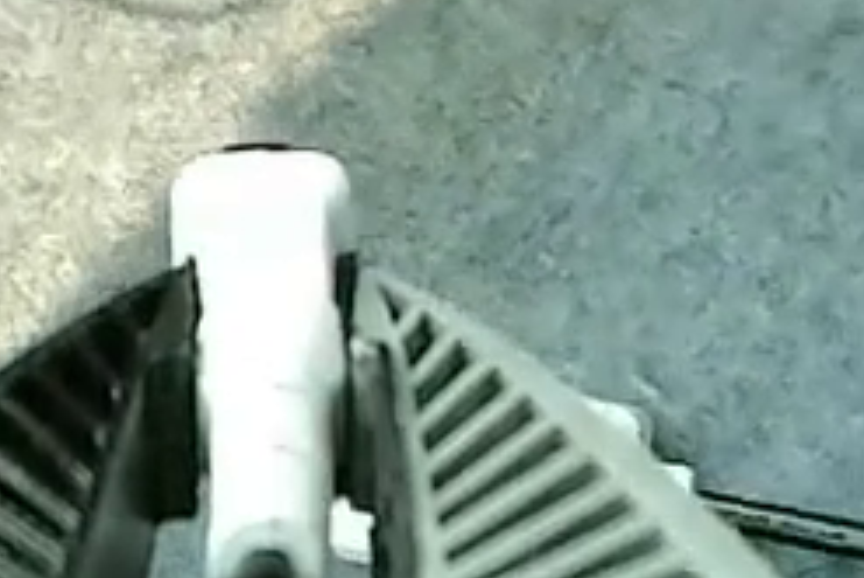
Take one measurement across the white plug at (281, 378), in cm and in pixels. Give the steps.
Real span ≈ 1.1 cm
Opposite edges: (197, 378), (341, 378)
Span in the image = 341 - 197 = 144 px
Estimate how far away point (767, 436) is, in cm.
25.6
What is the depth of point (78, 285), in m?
0.304
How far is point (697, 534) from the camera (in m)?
0.096
